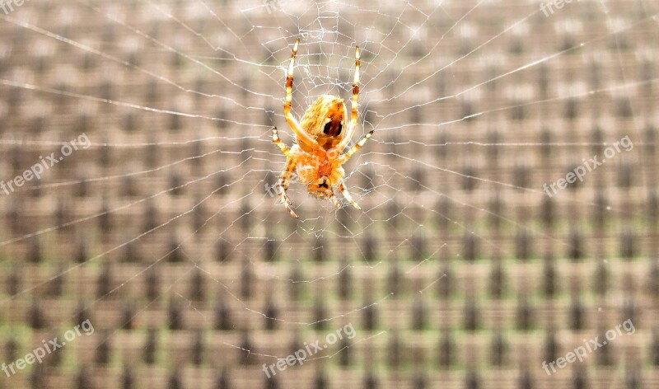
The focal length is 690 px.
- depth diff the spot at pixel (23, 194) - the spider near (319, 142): 42 millimetres.
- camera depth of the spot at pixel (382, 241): 137 millimetres.
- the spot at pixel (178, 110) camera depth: 145 millimetres.
